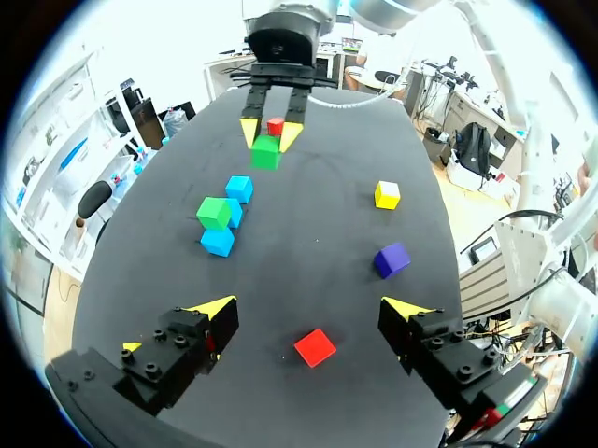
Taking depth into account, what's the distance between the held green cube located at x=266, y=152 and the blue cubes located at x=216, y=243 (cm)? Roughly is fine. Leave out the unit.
12

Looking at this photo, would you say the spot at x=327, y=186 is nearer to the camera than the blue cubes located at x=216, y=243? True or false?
false

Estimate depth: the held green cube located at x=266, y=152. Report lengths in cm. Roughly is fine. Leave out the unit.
21

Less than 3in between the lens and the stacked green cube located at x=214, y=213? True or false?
false

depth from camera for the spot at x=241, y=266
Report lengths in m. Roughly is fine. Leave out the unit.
0.24

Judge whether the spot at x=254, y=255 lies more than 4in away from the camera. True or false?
true

